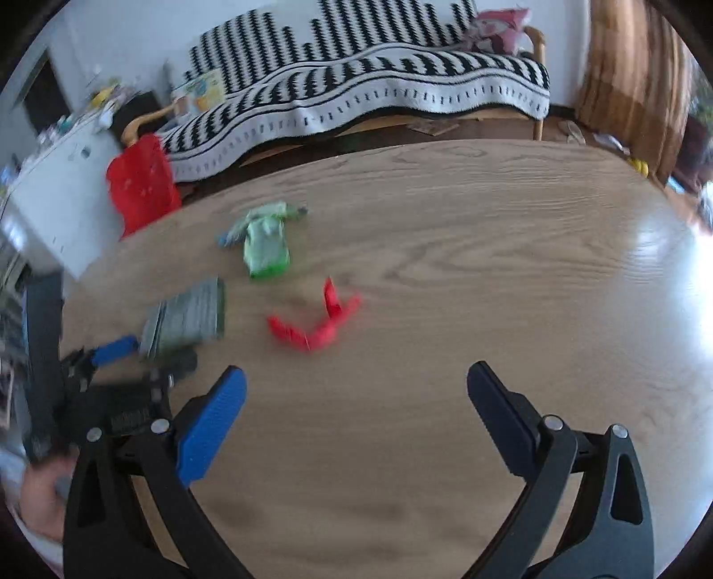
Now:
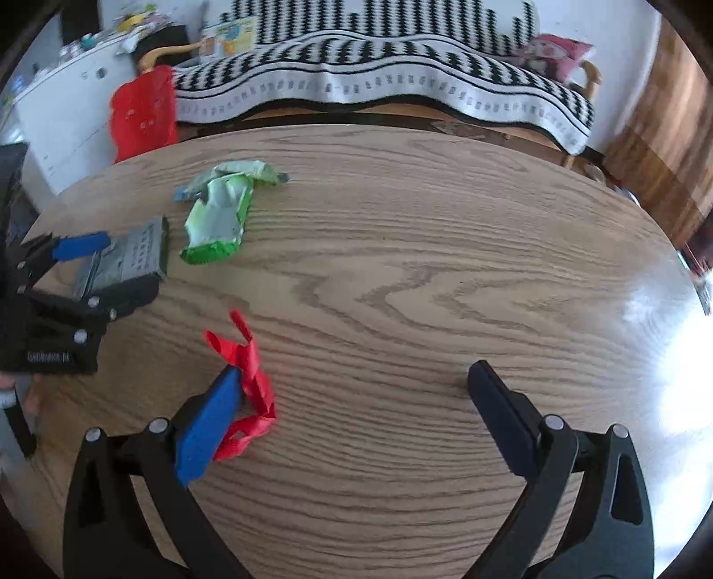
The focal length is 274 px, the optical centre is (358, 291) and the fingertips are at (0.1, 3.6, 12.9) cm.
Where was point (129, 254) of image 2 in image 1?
[192, 304]
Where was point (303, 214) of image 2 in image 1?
[327, 233]
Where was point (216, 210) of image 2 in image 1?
[259, 245]
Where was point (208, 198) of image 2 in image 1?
[250, 237]
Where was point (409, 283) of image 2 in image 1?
[418, 261]
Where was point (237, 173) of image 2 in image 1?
[268, 215]
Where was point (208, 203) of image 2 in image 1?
[251, 241]
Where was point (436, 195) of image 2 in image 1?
[421, 195]
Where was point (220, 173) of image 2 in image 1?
[253, 218]
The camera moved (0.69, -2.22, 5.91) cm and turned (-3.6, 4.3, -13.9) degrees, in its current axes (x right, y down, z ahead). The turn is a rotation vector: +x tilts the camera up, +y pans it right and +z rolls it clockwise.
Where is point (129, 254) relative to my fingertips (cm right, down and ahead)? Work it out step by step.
Match in image 1: (192, 304)
Lens distortion: too large to triangulate
Estimated depth ~ 14.2 cm
Right of the camera ~ -16.3 cm
Down from the camera ~ -2.6 cm
Offset = (right, down, depth) - fingertips = (-16.3, -2.6, 14.2) - (0.1, 3.6, 12.9) = (-16.4, -6.2, 1.3) cm
Would the fingertips close on that exact spot? no
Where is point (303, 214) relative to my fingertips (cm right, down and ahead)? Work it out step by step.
Match in image 1: (327, 233)
Lens distortion: too large to triangulate
Estimated depth ~ 17.4 cm
Right of the camera ~ -3.7 cm
Down from the camera ~ -5.1 cm
Offset = (right, down, depth) - fingertips = (-3.7, -5.1, 17.4) - (0.1, 3.6, 12.9) = (-3.8, -8.7, 4.5) cm
Would the fingertips close on that exact spot? no
